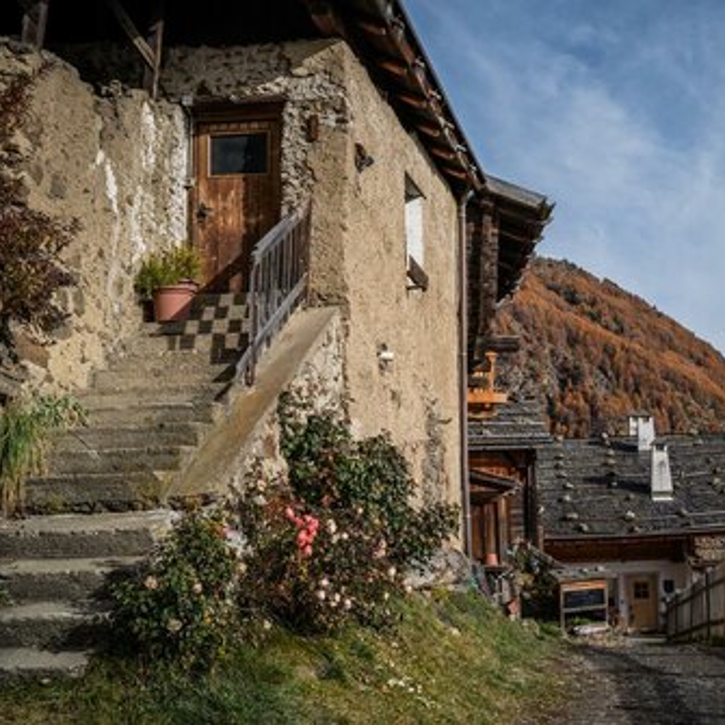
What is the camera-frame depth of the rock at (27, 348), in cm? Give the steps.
Opposite edges: (18, 323), (18, 362)
Physical size across the view ≈ 28.0 cm
Size in pixels = 362 - 323 = 39 px
Focal length ≈ 950 px
Depth = focal length * physical size / size in pixels = 950 * 28.0 / 39 = 682.1 cm
